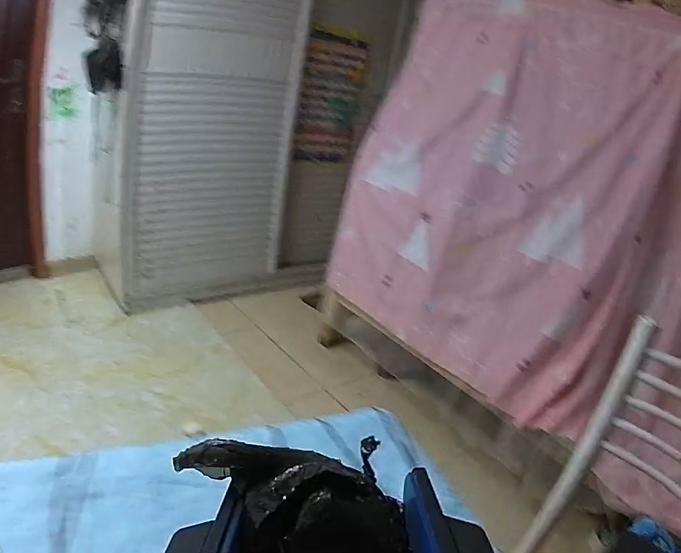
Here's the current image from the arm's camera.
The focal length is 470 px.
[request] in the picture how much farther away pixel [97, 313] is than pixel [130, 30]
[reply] 41 cm
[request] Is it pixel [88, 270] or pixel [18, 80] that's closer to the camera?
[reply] Pixel [18, 80]
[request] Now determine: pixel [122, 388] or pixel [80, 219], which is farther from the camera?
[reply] Pixel [80, 219]
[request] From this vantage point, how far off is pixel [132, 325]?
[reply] 186 cm
